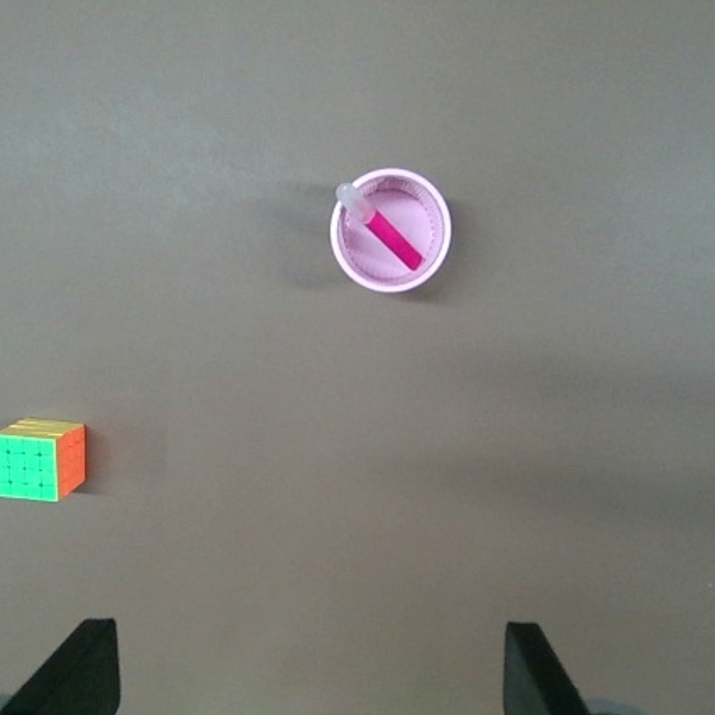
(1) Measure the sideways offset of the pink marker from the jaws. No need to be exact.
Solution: It comes to 1 centimeter right.
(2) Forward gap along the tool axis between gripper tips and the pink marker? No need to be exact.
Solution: That'd be 32 centimeters.
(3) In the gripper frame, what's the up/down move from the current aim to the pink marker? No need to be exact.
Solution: Should be 19 centimeters up.
